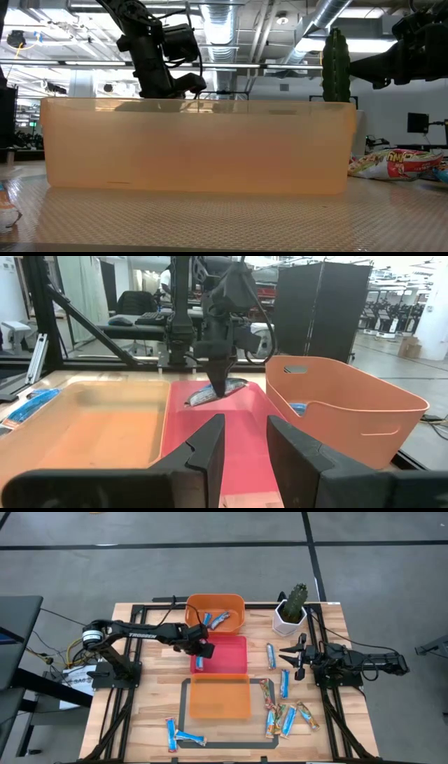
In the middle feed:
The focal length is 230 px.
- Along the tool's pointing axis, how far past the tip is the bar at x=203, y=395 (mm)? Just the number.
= 324
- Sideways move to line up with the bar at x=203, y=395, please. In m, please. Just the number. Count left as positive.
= 0.053
